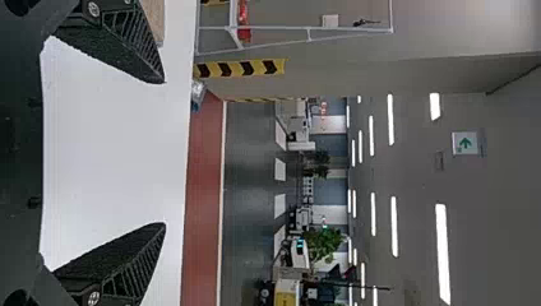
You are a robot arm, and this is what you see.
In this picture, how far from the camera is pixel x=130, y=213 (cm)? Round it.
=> 41 cm
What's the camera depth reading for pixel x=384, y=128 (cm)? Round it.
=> 722 cm
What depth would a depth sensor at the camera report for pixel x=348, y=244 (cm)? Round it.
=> 1179 cm
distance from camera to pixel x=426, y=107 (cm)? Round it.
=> 424 cm
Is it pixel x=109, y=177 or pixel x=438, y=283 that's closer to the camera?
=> pixel x=109, y=177
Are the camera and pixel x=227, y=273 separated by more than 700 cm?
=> no
